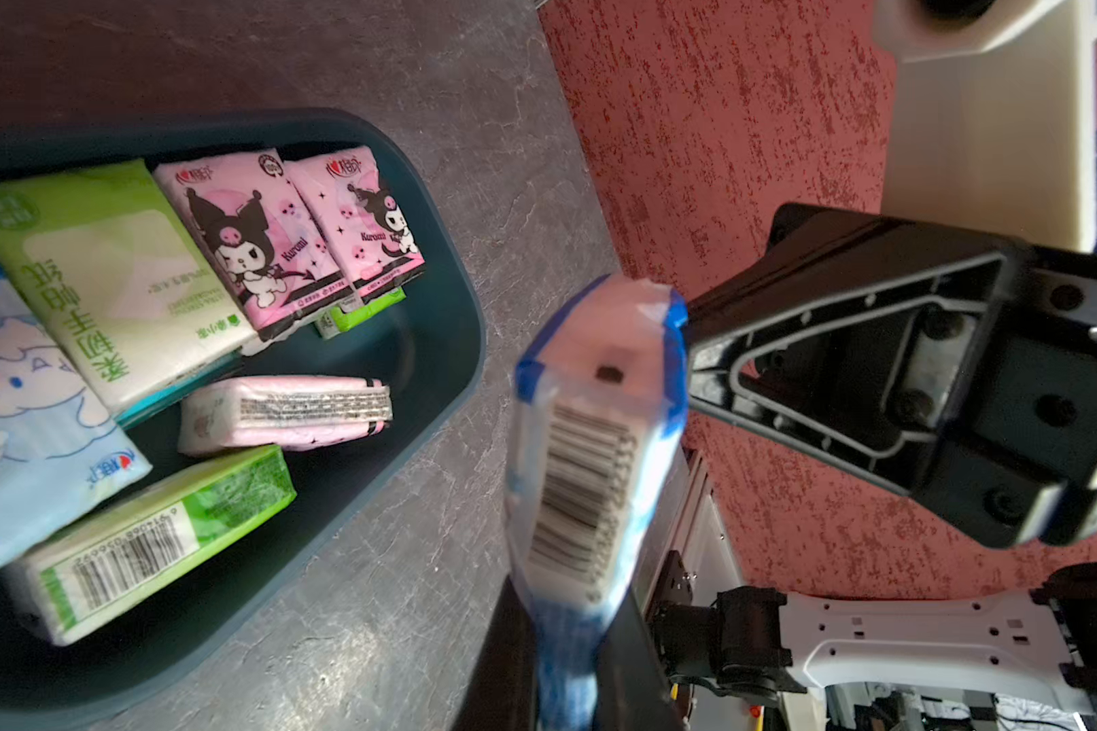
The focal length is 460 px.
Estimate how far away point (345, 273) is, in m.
0.23
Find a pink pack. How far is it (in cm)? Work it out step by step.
Pixel: (235, 199)
Endpoints: (207, 257), (302, 202)
Span in pixels = √((302 - 207)² + (257 - 202)²) = 110 px
Physical span ≈ 4.7 cm
Distance = focal length × physical span / span in pixels = 460 × 4.7 / 110 = 19.7 cm
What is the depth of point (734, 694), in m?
0.44
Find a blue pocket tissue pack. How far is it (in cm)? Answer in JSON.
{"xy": [26, 454], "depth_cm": 13.0}
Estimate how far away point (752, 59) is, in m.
0.59
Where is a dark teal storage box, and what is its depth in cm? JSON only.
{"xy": [144, 654], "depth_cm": 14.7}
